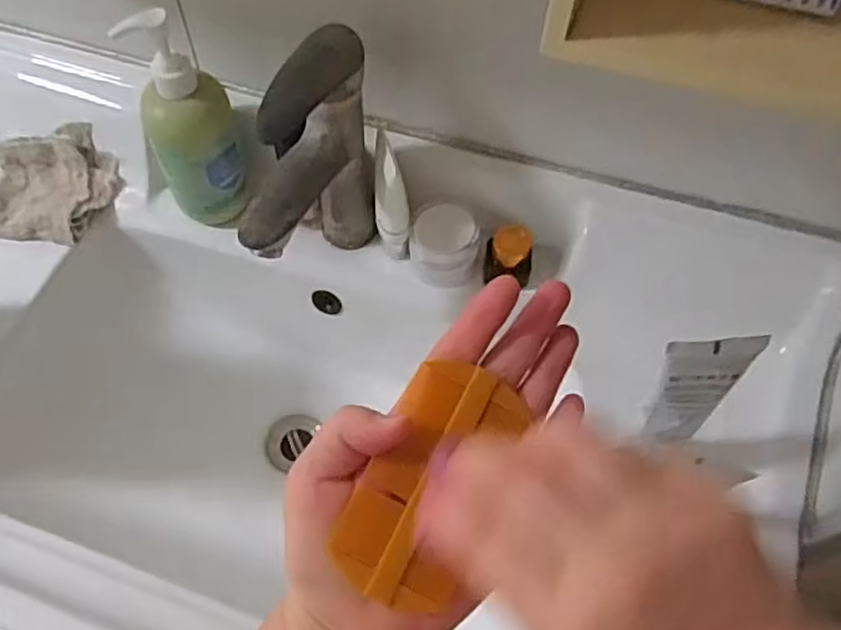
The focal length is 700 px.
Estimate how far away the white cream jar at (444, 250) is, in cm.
58.9
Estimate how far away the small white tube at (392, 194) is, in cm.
56.9
